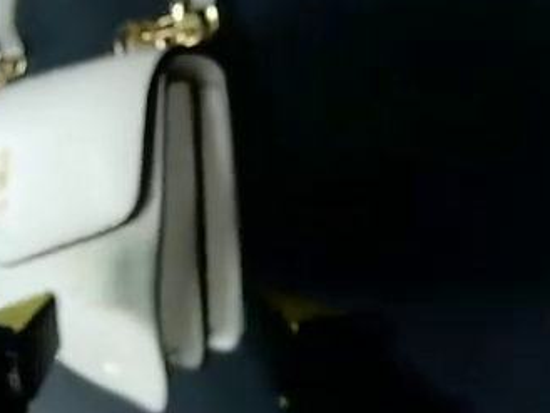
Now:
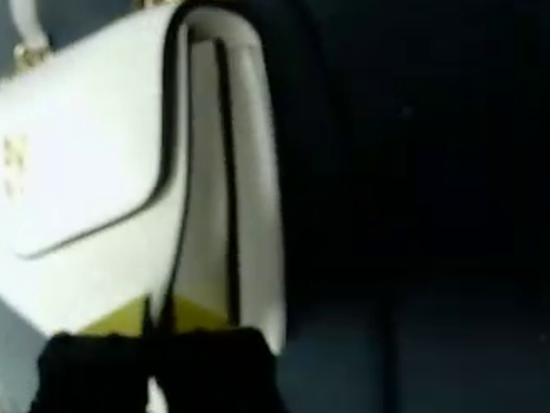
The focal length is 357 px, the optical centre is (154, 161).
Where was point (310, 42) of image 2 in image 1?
[263, 101]
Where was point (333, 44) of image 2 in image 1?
[283, 107]
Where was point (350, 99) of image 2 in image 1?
[290, 155]
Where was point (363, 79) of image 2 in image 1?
[303, 140]
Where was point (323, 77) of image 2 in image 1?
[270, 133]
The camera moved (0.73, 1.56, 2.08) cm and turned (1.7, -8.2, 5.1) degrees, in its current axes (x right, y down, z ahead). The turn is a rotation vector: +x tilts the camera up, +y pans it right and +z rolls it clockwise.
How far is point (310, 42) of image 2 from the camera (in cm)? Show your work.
Match in image 1: (263, 101)
Lens distortion: too large to triangulate
Depth by eye ≈ 10.6 cm
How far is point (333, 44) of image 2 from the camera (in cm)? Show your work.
Match in image 1: (283, 107)
Lens distortion: too large to triangulate
Depth by eye ≈ 10.0 cm
